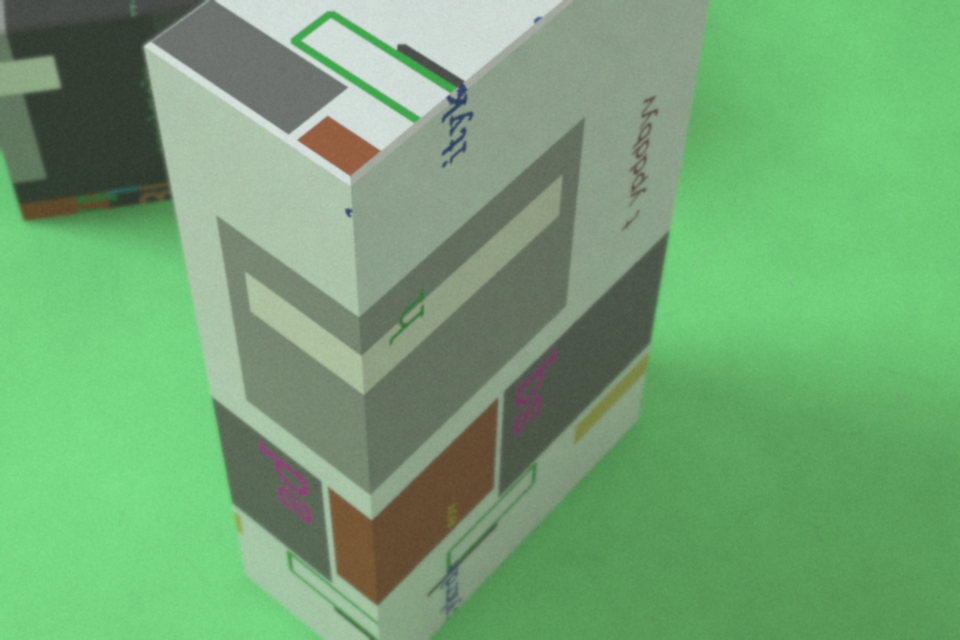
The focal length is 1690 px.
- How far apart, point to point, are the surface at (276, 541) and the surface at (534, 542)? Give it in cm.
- approx 6.7 centimeters
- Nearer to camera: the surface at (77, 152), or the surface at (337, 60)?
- That's the surface at (337, 60).
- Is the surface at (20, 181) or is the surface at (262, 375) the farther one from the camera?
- Probably the surface at (20, 181).
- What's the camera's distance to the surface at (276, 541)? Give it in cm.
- Approximately 35.4 centimeters.
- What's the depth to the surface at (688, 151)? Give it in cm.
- It's about 46.5 centimeters away.
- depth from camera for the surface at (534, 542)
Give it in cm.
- The camera is 39.1 centimeters from the surface at (534, 542).
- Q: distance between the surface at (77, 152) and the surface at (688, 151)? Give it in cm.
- They're about 16.4 centimeters apart.
